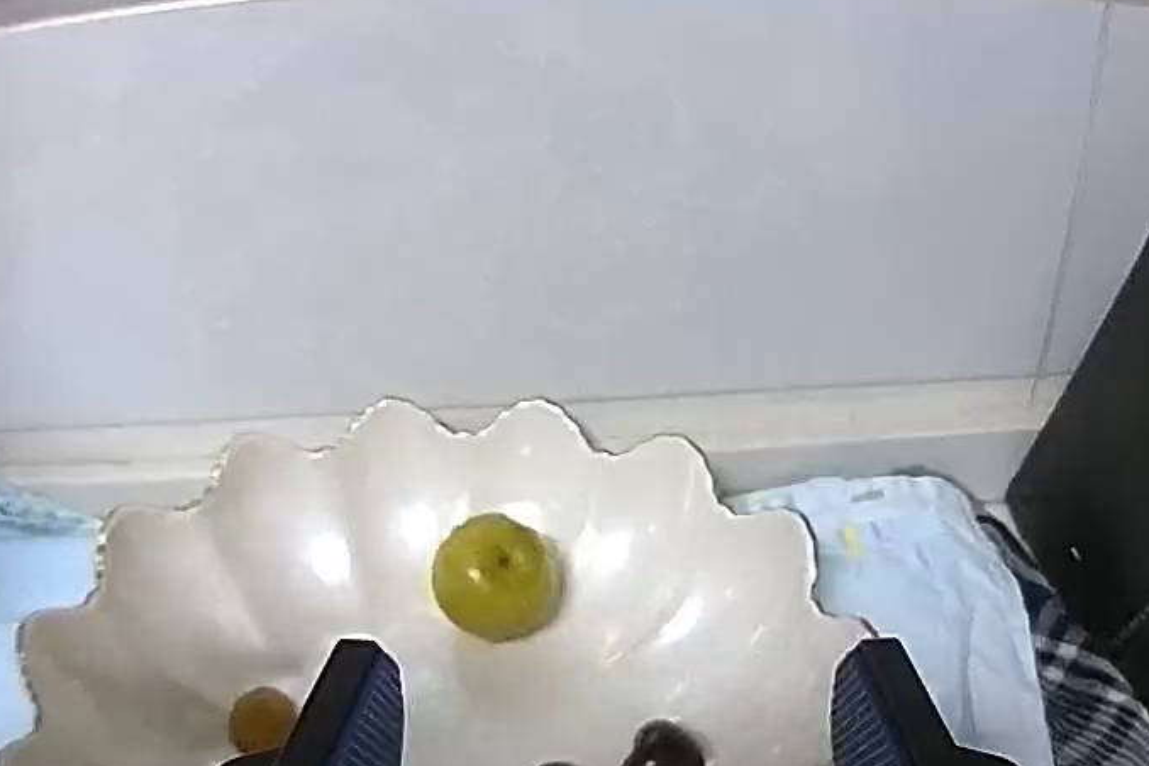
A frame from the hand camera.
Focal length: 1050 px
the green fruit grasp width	0.050 m
